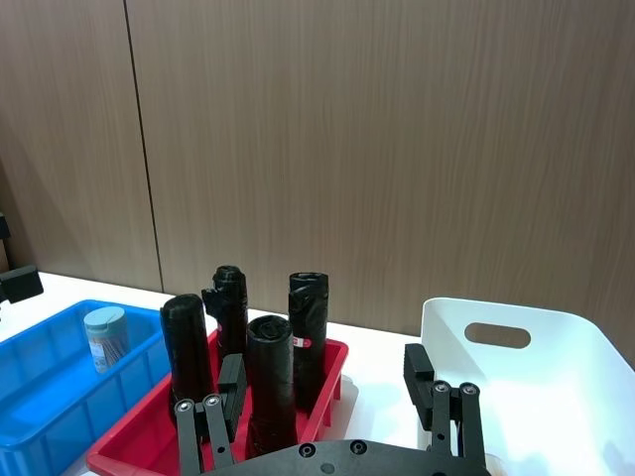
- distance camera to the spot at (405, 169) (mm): 562
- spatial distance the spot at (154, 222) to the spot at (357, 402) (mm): 486
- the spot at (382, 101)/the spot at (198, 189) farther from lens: spot at (198, 189)
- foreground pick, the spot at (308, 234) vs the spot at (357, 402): spot at (357, 402)
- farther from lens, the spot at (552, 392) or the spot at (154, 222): spot at (154, 222)
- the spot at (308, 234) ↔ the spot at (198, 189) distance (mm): 208
